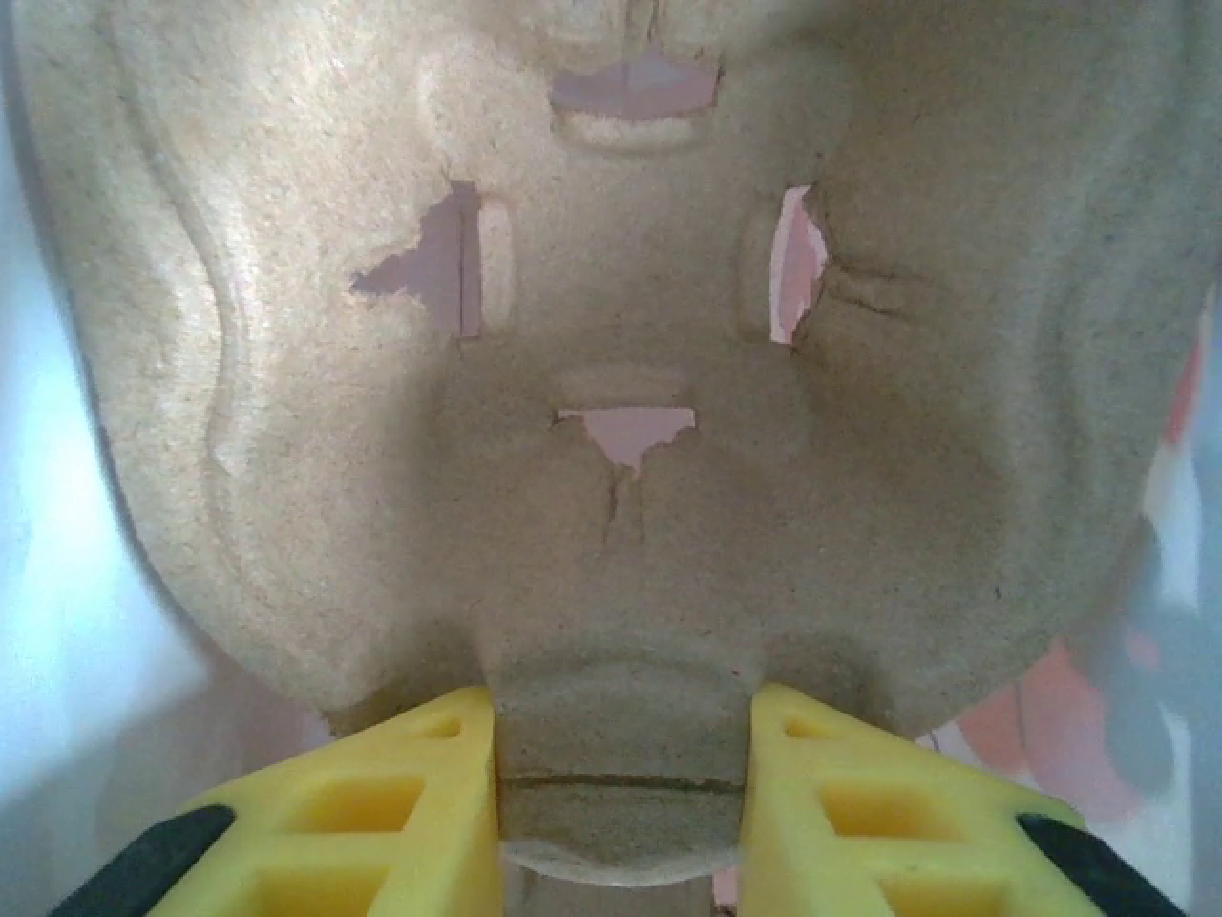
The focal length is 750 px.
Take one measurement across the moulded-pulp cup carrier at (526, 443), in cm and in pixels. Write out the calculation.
Real size: about 10.4 cm
Edge pixels: (109, 443), (1150, 443)
Apparent size = 1150 - 109 = 1041 px
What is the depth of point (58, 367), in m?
0.070
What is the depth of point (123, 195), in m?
0.066
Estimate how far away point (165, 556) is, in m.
0.077
